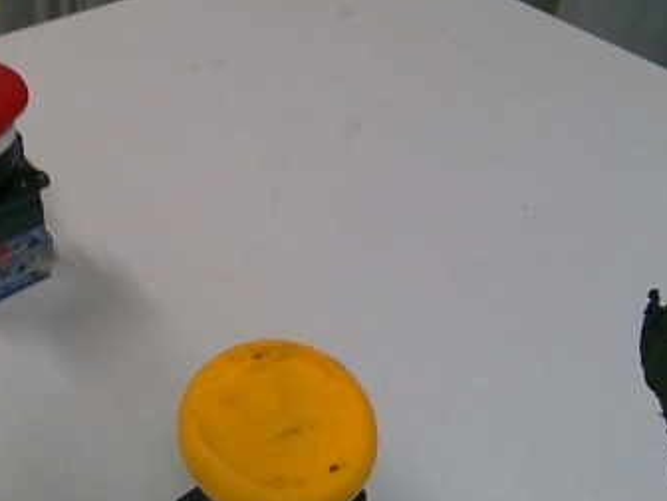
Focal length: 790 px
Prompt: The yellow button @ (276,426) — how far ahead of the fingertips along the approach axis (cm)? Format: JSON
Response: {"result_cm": 2.9}

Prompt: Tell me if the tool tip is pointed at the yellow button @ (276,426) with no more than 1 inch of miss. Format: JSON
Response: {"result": false}

